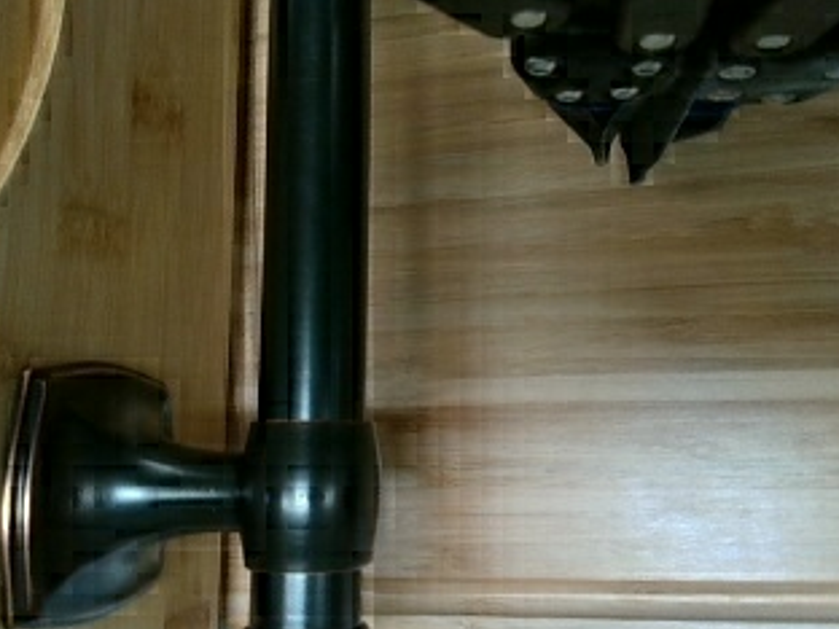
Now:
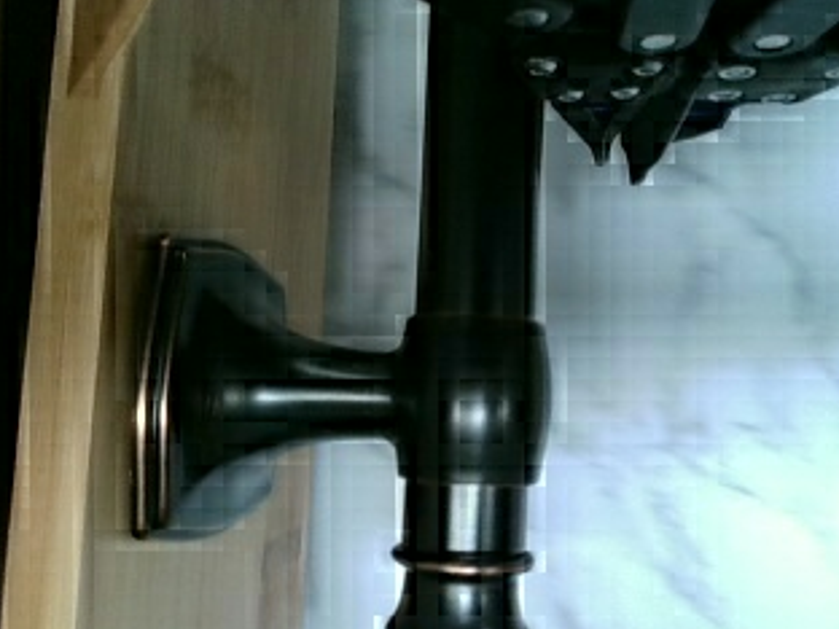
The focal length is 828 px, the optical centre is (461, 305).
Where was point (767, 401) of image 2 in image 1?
hidden
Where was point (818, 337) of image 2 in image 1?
hidden
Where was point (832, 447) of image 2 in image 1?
hidden
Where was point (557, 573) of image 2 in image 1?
out of view
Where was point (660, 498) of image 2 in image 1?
hidden
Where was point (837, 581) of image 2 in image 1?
hidden
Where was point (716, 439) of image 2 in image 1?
hidden
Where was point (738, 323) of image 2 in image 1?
hidden
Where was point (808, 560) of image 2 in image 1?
hidden
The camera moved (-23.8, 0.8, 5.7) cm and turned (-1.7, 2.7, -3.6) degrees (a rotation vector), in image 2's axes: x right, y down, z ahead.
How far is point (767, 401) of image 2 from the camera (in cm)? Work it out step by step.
In image 1: hidden, so can't triangulate
Depth ≈ 23.4 cm
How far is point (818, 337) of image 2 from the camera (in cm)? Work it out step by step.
In image 1: hidden, so can't triangulate
Depth ≈ 23.3 cm
